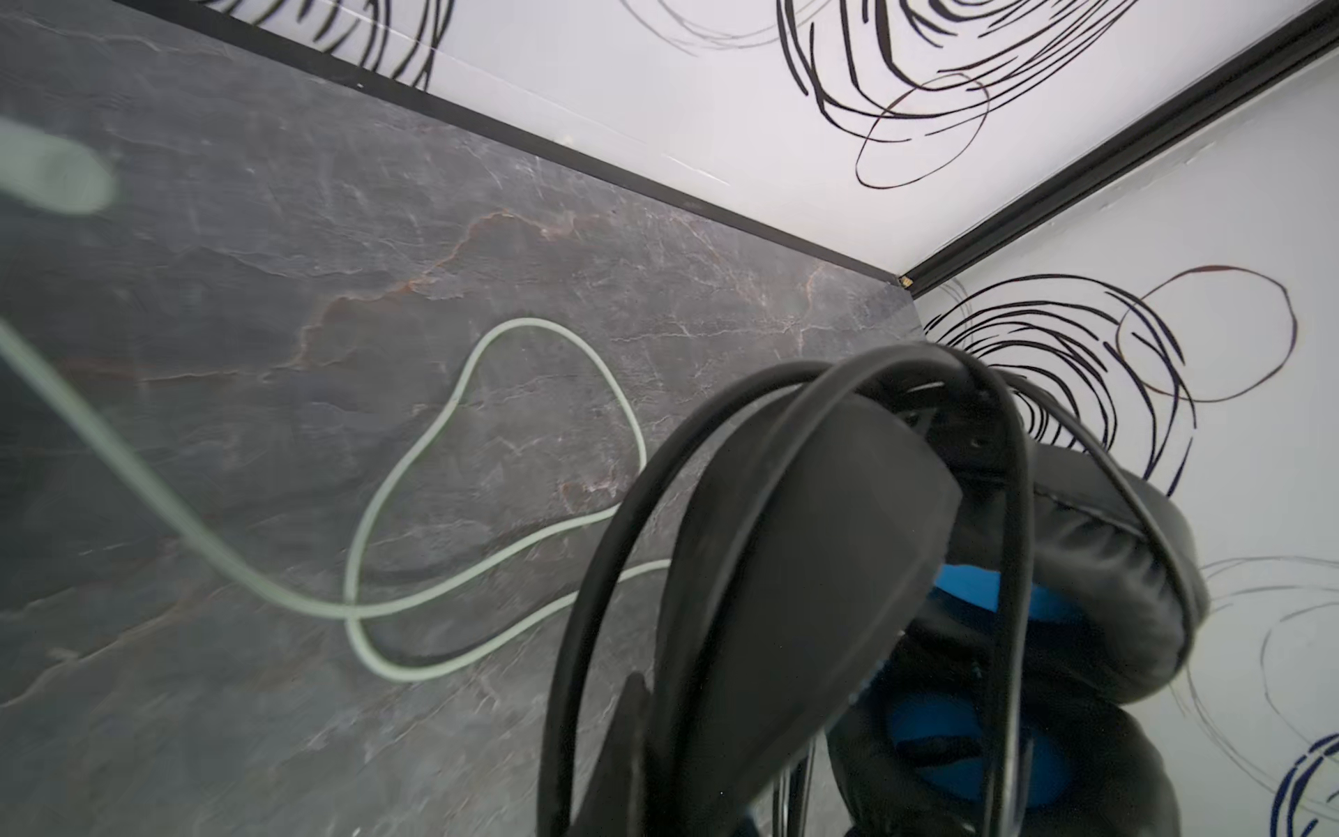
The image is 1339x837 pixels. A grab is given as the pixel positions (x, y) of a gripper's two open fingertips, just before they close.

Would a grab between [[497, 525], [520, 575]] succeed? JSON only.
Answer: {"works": true}

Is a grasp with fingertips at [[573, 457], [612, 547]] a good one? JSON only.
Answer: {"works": false, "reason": "misses"}

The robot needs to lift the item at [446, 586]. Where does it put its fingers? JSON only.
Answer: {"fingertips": [[497, 523], [520, 578]]}

